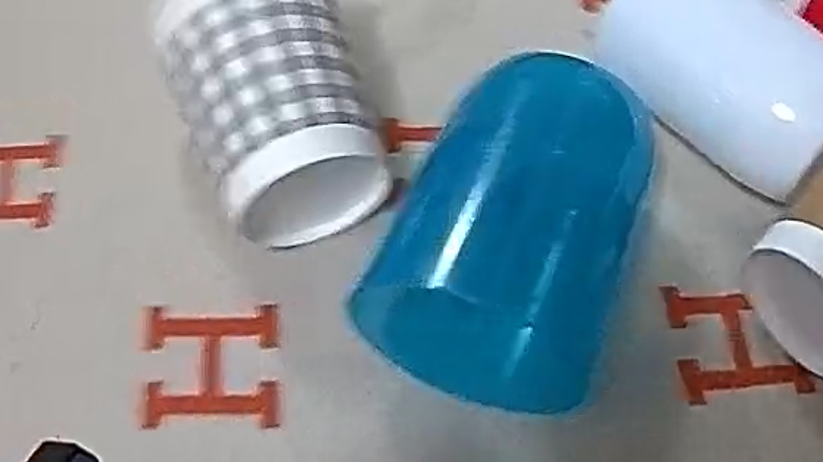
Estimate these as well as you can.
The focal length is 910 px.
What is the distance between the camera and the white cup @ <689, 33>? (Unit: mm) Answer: Around 305 mm.
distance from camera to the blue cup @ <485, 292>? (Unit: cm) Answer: The depth is 24.4 cm.
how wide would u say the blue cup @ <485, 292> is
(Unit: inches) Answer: 2.7 in, roughly.
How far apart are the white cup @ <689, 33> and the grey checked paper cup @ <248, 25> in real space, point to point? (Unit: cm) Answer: Approximately 14.9 cm.
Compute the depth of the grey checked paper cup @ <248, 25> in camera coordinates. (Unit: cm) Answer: Roughly 28.0 cm.
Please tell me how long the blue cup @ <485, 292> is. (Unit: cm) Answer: Around 11.1 cm, longest side.
